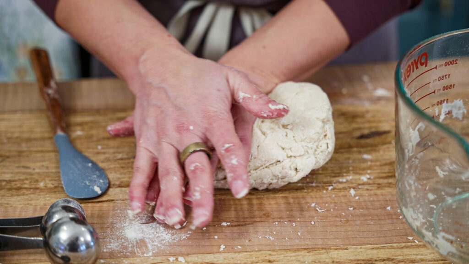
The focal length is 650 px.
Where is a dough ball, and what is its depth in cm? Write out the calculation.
Location: (290, 138)
Edges: (251, 186), (325, 94)
Span in the image = sqrt((325 - 251)**2 + (186 - 94)**2) = 118 px
True span ~ 11.4 cm
Distance from the camera = focal length * true span / span in the image = 650 * 11.4 / 118 = 62.8 cm
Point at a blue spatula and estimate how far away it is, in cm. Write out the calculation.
Location: (70, 158)
Edges: (32, 50), (89, 198)
Span in the image = sqrt((89 - 32)**2 + (198 - 50)**2) = 159 px
True span ~ 16.0 cm
Distance from the camera = focal length * true span / span in the image = 650 * 16.0 / 159 = 65.4 cm
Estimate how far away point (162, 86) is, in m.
0.617
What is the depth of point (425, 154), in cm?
53.2
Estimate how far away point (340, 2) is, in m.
0.717
